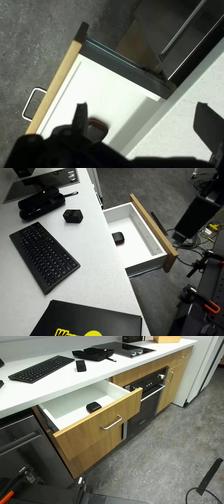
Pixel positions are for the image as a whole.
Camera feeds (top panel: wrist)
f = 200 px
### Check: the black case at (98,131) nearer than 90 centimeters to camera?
Yes.

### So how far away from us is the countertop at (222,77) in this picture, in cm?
34.6 centimeters.

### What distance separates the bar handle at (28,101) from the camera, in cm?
51.9 centimeters.

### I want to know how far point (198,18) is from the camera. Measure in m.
0.420 meters.

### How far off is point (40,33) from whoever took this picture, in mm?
1174 millimeters.

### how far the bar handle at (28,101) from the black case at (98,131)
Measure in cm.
20.3 centimeters.

